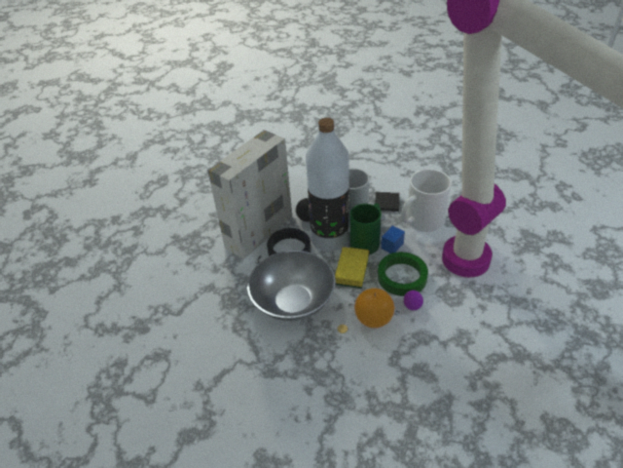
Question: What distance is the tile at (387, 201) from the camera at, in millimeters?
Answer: Approx. 1357 mm.

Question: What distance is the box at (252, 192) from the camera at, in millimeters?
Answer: Approx. 1176 mm.

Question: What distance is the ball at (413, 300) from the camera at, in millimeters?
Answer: Approx. 1105 mm.

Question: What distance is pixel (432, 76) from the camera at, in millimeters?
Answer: Approx. 1792 mm.

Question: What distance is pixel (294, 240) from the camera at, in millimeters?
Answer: Approx. 1290 mm.

